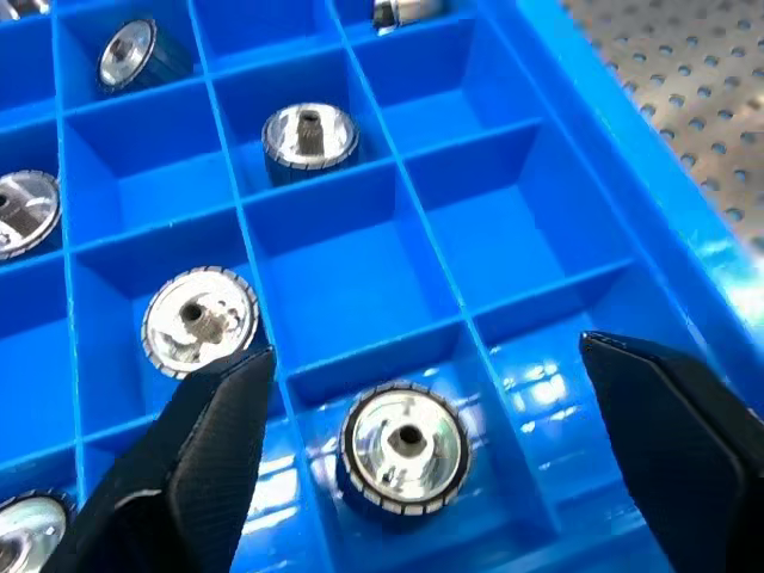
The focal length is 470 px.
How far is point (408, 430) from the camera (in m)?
0.145
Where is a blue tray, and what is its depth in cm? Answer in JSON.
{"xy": [492, 229], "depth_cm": 20.0}
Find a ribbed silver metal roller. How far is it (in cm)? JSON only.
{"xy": [203, 316], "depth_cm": 15.9}
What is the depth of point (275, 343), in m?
0.151
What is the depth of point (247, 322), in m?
0.159
